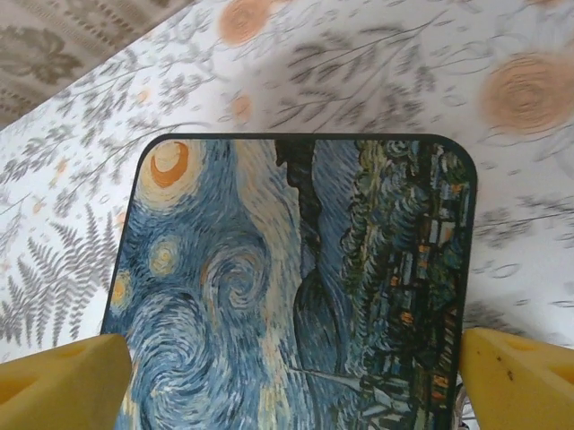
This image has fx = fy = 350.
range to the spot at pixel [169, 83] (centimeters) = 25.9
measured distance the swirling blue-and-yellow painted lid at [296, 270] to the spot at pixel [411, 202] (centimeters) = 4.2
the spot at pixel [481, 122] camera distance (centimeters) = 16.6
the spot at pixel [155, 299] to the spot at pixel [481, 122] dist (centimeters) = 16.4
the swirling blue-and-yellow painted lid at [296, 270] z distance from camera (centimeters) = 11.3
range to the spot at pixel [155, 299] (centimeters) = 12.8
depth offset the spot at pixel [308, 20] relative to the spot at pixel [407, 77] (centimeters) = 3.3
